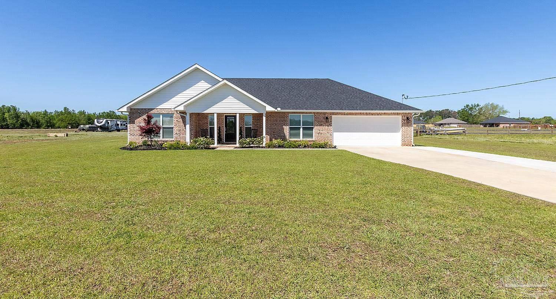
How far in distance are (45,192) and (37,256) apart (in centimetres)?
351

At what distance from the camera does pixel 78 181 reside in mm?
6707

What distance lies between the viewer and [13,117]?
64.2 m

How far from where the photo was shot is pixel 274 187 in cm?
620

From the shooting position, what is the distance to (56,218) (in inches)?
163

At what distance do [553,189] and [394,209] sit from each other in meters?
4.23

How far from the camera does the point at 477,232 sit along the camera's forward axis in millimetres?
3697

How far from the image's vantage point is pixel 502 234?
3.58 meters

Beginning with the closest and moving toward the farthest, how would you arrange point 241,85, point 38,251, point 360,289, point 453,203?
point 360,289 < point 38,251 < point 453,203 < point 241,85

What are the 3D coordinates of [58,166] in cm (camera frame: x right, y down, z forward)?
(-738, 58, 902)

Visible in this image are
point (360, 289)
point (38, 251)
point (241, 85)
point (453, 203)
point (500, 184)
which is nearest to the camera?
point (360, 289)

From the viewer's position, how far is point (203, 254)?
119 inches

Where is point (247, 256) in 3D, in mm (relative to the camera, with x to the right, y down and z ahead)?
(-342, 1195, 2996)

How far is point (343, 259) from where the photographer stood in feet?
9.64

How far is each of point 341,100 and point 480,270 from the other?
18.4 m

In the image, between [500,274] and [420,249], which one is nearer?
[500,274]

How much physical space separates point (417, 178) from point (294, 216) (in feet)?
15.2

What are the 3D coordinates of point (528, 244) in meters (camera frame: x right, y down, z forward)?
(3.07, 1.16, 3.29)

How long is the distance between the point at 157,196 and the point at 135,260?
2.72 meters

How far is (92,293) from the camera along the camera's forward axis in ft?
7.77

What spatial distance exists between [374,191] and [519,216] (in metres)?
2.36

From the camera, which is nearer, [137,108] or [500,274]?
[500,274]
